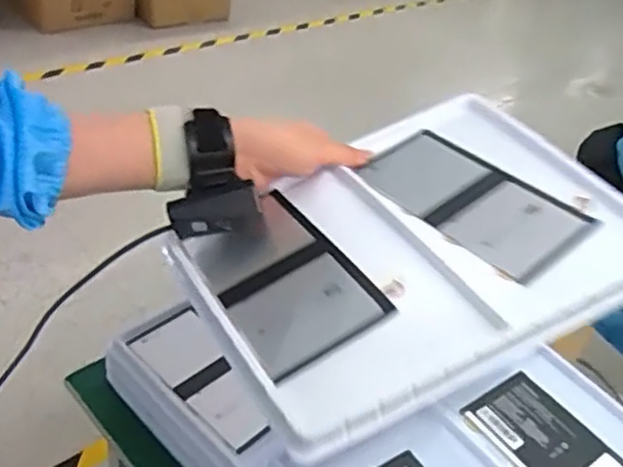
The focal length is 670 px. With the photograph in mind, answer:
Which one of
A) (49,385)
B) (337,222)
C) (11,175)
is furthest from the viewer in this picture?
(49,385)

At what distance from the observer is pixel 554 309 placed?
1.458 ft

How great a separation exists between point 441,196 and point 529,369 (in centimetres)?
20.9

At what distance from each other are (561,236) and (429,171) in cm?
12.1

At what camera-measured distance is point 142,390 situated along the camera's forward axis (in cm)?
67.5

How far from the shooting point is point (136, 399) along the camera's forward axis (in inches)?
26.99

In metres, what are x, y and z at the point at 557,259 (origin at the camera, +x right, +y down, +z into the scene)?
(0.174, 0.019, 0.482)

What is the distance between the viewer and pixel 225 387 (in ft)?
2.20

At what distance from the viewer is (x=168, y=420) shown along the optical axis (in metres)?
0.66

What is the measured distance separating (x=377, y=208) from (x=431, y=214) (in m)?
0.04

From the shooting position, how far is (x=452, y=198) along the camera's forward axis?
1.787 ft

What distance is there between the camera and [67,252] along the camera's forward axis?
163.1cm

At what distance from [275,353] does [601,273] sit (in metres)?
0.23

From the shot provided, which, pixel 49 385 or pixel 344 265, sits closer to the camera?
pixel 344 265

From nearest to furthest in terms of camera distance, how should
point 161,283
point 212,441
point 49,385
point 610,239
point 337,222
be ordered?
1. point 610,239
2. point 337,222
3. point 212,441
4. point 49,385
5. point 161,283

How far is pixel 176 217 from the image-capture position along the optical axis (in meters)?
0.50

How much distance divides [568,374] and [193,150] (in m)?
0.41

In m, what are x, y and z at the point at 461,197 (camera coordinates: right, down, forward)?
(0.120, -0.029, 0.542)

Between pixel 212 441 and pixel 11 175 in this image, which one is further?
pixel 212 441

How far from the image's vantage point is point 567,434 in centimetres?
59.2

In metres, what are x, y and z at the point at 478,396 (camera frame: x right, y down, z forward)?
(0.147, 0.143, 0.597)

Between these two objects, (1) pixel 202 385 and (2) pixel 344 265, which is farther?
(1) pixel 202 385

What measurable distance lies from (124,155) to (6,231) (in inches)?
51.10
